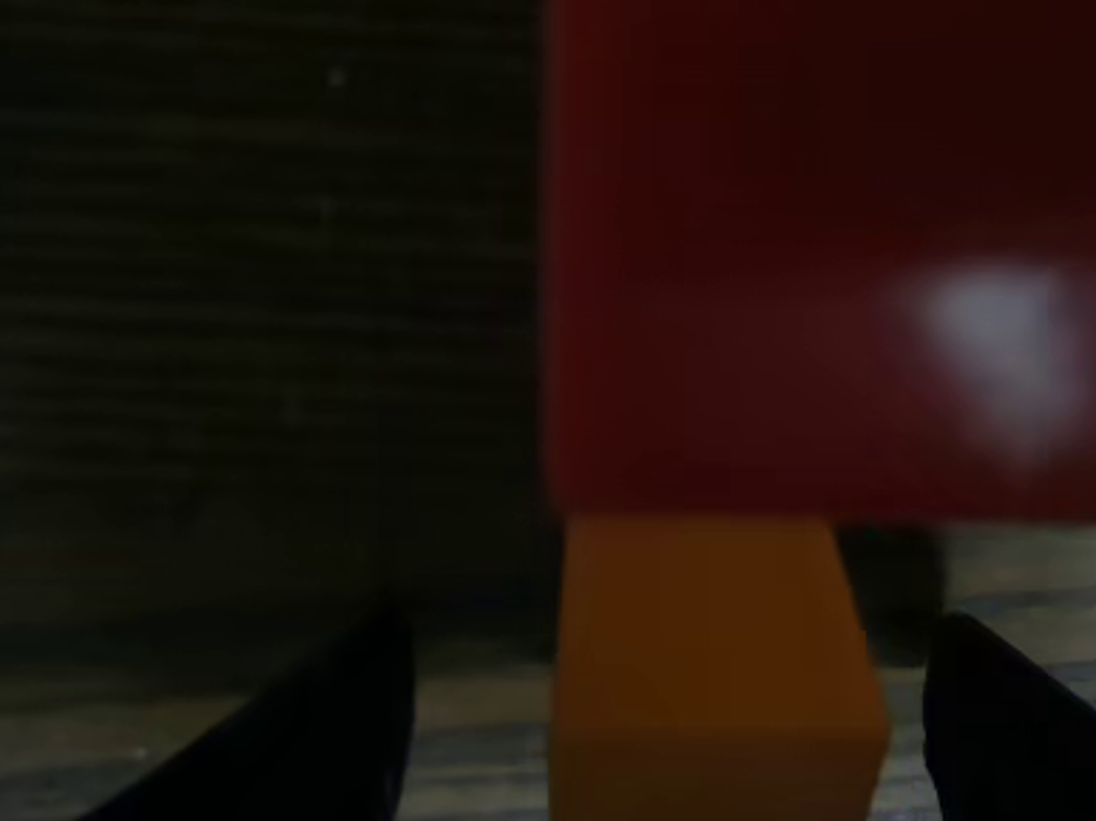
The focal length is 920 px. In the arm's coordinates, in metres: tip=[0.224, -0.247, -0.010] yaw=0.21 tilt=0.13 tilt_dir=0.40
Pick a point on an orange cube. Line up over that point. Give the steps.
Orange cube: at (714, 683)
Spot straight below the gripper: (665, 650)
Offset right in the image ≈ 0.002 m
Offset up in the image ≈ 0.020 m (as if seen from straight overhead; perspective puts the point's pixel below the landing spot)
Image right, in the arm's axes = (cos(yaw), sin(yaw)) = (cos(0.21), sin(0.21)) = (0.978, 0.208)
Image up, in the arm's axes = (-sin(yaw), cos(yaw)) = (-0.208, 0.978)
Move = offset right × image right + offset up × image up = 0.002 × (0.978, 0.208) + 0.020 × (-0.208, 0.978) = (-0.002, 0.020) m
New position = tip + move = (0.224, -0.247) + (-0.002, 0.020) = (0.222, -0.227) m
Distance to move = √((-0.002)² + 0.020²) = 0.02010 m
Already lined up (within 0.02 m)? 0.02010 ≥ 0.02, so no
